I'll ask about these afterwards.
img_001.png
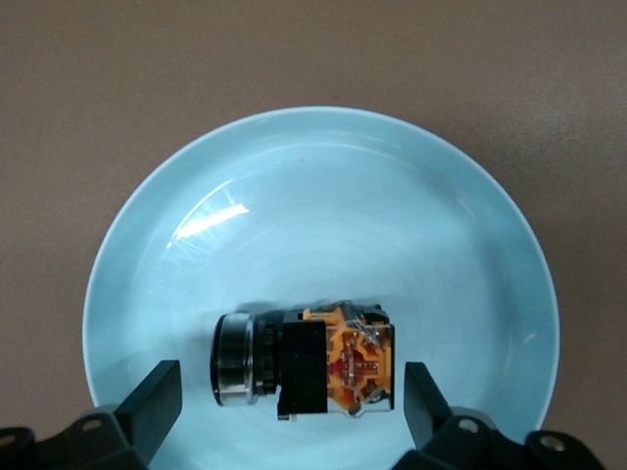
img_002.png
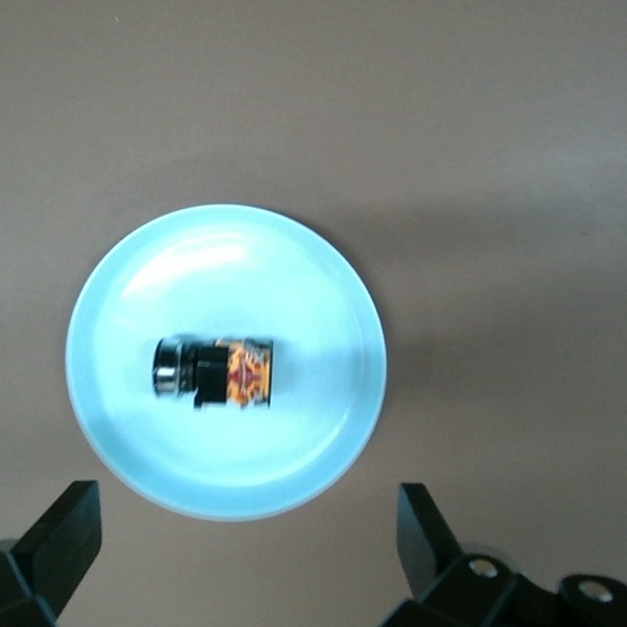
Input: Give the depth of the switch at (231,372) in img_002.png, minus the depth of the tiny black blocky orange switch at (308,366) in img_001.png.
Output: 5.7 inches
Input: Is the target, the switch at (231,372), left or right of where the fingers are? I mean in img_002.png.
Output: Left
